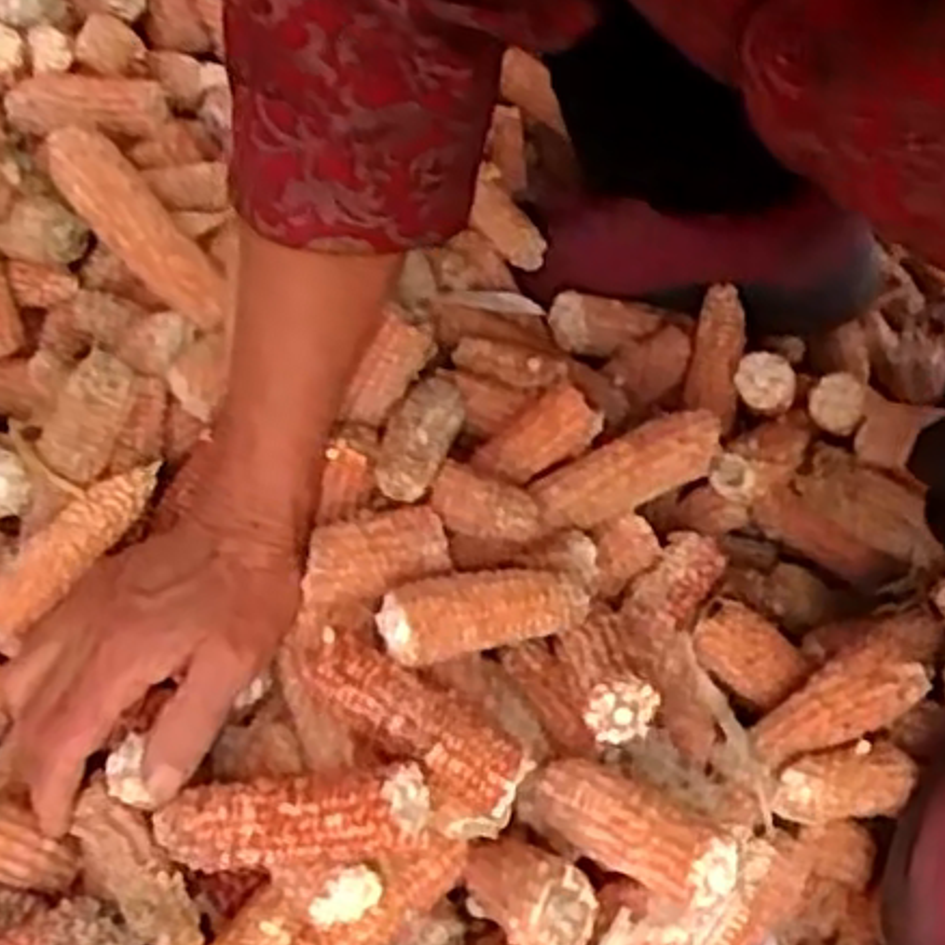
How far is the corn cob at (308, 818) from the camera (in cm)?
48.7
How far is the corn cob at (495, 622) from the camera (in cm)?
52.2
